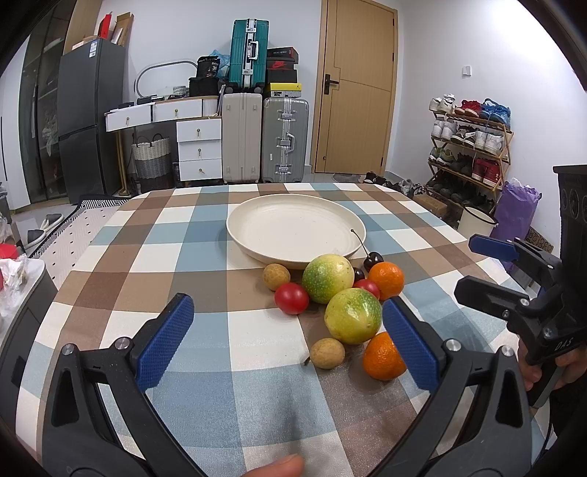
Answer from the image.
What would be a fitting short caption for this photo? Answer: Robot grippers at a table of fruit
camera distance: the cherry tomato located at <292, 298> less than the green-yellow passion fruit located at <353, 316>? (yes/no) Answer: No
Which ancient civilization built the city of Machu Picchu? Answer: Machu Picchu was built by the Inca.
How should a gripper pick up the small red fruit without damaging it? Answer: Gently, with a light squeeze
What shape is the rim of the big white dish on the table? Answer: Round, seen as an oval
